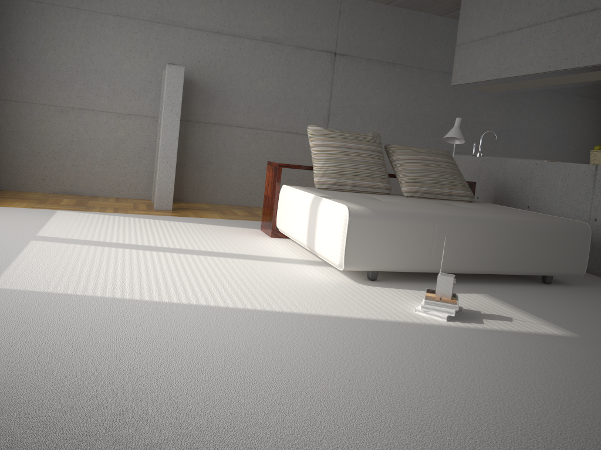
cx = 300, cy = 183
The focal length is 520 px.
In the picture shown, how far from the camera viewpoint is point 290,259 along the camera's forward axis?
4.07m

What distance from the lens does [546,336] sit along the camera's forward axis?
2796 mm

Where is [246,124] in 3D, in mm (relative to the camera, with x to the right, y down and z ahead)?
(-754, -821, 7203)

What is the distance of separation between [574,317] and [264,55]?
17.2 ft

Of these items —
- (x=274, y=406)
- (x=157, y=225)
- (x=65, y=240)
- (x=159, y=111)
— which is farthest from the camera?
(x=159, y=111)

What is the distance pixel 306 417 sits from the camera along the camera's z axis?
168 cm

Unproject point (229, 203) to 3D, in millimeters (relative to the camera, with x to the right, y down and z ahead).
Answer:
(-986, 280, 7233)

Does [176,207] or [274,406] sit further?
[176,207]

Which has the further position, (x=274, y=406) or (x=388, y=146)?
(x=388, y=146)

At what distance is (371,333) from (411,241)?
1.19 meters

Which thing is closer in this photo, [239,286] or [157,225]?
[239,286]

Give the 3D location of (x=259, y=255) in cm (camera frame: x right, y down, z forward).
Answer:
(-33, 57, 410)

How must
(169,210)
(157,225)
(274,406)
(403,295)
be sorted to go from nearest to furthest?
(274,406) → (403,295) → (157,225) → (169,210)

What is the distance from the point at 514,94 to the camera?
8.58 metres

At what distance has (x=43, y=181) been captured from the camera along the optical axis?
6.46 meters

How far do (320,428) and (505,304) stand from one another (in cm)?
215

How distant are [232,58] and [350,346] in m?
5.43

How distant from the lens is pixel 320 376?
2.00 metres

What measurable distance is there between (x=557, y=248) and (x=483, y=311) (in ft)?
4.14

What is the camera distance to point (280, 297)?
299 centimetres

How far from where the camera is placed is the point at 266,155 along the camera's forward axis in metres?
7.33

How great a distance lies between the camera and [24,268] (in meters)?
3.04

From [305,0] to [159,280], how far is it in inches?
211
